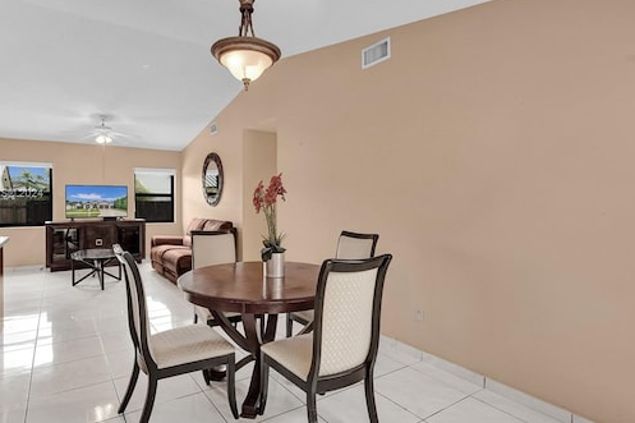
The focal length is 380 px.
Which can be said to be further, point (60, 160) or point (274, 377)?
point (60, 160)

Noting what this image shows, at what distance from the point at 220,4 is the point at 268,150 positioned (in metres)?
2.99

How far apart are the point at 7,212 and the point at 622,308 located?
840 cm

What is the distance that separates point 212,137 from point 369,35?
382 centimetres

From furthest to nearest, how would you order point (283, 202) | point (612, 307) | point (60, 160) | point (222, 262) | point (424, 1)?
point (60, 160), point (283, 202), point (222, 262), point (424, 1), point (612, 307)

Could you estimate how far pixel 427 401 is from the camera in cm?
258

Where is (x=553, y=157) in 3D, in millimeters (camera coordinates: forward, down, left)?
(2383, -324, -1393)

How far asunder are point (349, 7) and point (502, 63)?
1.14 metres

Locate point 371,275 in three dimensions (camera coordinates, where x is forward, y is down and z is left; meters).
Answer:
(1.99, 0.32, -0.27)

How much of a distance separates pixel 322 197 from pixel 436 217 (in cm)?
140

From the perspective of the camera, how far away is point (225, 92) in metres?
5.51

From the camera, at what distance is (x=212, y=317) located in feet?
9.45

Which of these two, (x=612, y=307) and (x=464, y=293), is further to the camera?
(x=464, y=293)

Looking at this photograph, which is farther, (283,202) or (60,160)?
(60,160)

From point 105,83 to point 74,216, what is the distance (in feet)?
11.3

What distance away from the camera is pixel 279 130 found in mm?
4747

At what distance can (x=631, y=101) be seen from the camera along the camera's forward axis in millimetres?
2090

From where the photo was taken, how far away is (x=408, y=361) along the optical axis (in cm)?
321

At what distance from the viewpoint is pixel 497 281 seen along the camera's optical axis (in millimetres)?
2688

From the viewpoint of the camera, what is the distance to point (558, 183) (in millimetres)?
2370

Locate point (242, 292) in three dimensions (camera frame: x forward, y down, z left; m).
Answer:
(2.18, 0.46, 0.43)

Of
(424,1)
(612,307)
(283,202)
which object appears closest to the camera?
(612,307)

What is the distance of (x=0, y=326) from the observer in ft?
11.5
